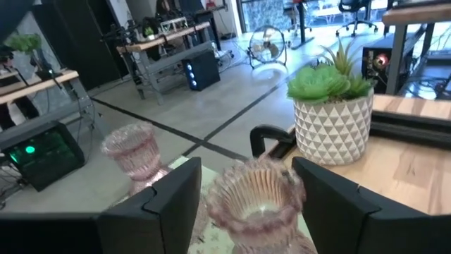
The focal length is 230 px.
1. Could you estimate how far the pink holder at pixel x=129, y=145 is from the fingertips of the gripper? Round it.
3 inches
